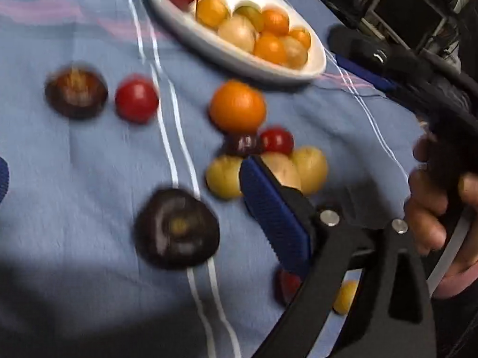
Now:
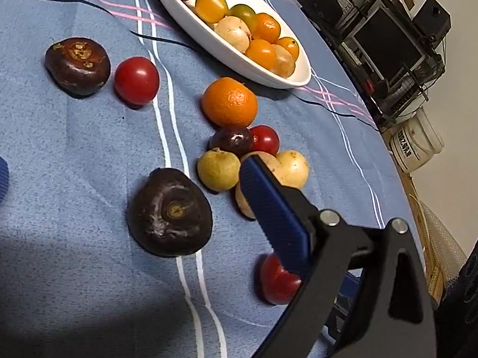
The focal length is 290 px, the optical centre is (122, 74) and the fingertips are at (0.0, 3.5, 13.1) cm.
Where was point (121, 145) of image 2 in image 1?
[125, 164]
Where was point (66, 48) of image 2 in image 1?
[63, 77]
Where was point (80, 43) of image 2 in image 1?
[76, 70]
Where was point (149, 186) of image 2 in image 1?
[151, 204]
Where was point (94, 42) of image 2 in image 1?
[91, 67]
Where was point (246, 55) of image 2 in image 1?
[254, 53]
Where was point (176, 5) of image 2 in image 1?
[173, 16]
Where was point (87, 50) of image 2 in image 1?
[82, 77]
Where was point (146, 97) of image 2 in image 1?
[147, 113]
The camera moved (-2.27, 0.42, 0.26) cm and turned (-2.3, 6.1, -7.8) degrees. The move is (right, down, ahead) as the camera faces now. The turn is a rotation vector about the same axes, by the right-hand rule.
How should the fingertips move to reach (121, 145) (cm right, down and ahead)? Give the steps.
Same point in image 1: (125, 164)
Lens distortion: small
Corrected for the turn = (125, 164) rotated by (2.3, -6.1, 7.8) degrees = (83, 149)
Shift in x = 83 - 121 = -38 px
Pixels from centre = 83 - 122 = -39 px
Depth = (focal length * move right - pixels from centre * move ahead) / shift = (290 * (-2.27) - (-39) * 0.26) / (-38) = (-658.3 - (-10.14)) / (-38) = -648.16 / (-38) = 17.1 cm
Right of the camera = (x - centre x) * depth / focal length = (121 - 122) * 17.1 / 290 = -0.1 cm
Down from the camera = (y - centre y) * depth / focal length = (145 - 74) * 17.1 / 290 = 4.2 cm
Offset = (right, down, depth) - fingertips = (-0.1, 4.2, 17.1) - (0.0, 3.5, 13.1) = (-0.1, 0.7, 4.0) cm
If I closed now, would that point be between the fingertips? no
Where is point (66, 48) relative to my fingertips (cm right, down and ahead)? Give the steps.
Same point in image 1: (63, 77)
Lens distortion: small
Corrected for the turn = (63, 77) rotated by (2.3, -6.1, 7.8) degrees = (31, 55)
Shift in x = 31 - 66 = -35 px
Pixels from centre = 31 - 122 = -91 px
Depth = (focal length * move right - pixels from centre * move ahead) / shift = (290 * (-2.27) - (-91) * 0.26) / (-35) = (-658.3 - (-23.66)) / (-35) = -634.64 / (-35) = 18.1 cm
Right of the camera = (x - centre x) * depth / focal length = (66 - 122) * 18.1 / 290 = -3.5 cm
Down from the camera = (y - centre y) * depth / focal length = (48 - 74) * 18.1 / 290 = -1.6 cm
Offset = (right, down, depth) - fingertips = (-3.5, -1.6, 18.1) - (0.0, 3.5, 13.1) = (-3.5, -5.1, 5.0) cm
If I closed now, would that point be between the fingertips? no
